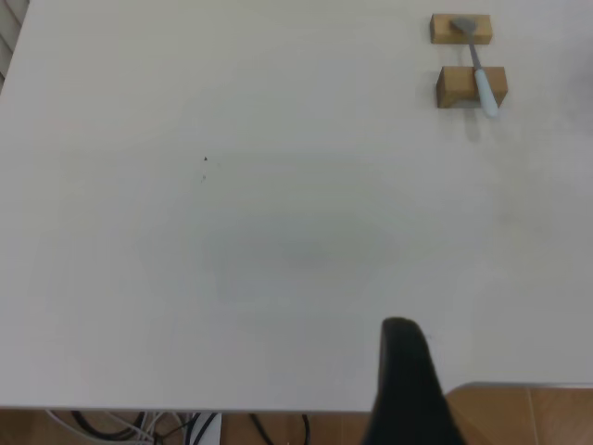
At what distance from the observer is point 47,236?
503mm

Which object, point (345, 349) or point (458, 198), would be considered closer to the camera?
point (345, 349)

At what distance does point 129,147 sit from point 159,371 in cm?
21.6

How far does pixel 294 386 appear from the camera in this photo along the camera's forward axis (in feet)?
1.475

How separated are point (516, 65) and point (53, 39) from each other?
1.571 ft

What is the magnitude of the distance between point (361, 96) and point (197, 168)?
0.582 ft

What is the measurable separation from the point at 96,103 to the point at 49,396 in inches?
11.03

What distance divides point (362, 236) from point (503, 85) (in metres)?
0.197

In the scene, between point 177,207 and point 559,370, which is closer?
point 559,370

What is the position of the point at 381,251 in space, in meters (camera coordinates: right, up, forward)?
(0.069, -0.020, 0.496)

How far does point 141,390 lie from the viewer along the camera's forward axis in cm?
44.9

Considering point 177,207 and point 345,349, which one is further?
point 177,207

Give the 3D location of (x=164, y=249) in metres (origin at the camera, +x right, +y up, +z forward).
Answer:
(-0.121, -0.018, 0.498)

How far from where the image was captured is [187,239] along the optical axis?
502 mm

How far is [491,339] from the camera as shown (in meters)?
0.464

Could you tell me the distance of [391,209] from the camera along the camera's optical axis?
0.514 meters

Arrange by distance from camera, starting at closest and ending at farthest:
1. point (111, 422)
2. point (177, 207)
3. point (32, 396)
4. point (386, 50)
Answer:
point (32, 396), point (177, 207), point (386, 50), point (111, 422)

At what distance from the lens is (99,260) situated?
1.621 ft

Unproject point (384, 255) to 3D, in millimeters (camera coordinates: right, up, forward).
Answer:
(72, -23, 495)

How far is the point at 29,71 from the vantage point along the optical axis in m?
0.581

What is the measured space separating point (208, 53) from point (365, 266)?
281 millimetres

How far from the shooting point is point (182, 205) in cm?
51.6

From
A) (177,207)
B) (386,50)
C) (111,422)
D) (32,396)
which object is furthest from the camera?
(111,422)
